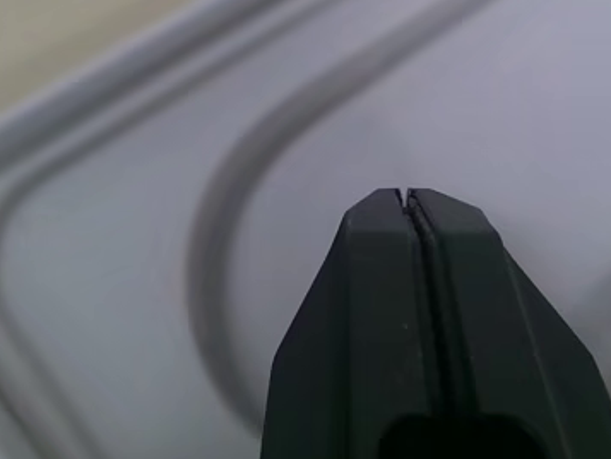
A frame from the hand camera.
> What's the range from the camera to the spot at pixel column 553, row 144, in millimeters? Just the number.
111
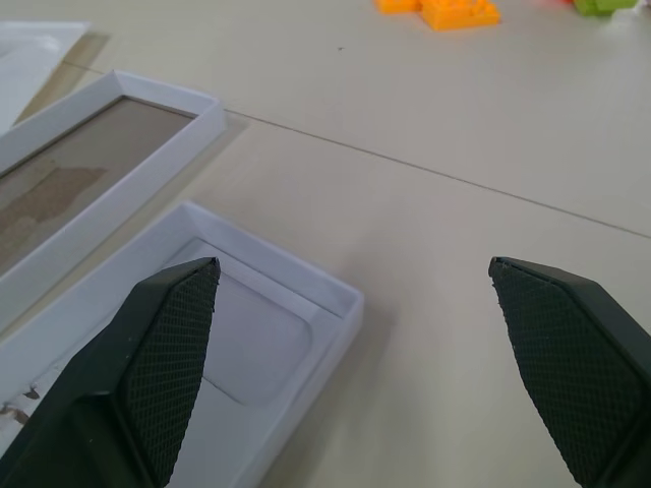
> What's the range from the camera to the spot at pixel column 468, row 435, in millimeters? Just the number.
127
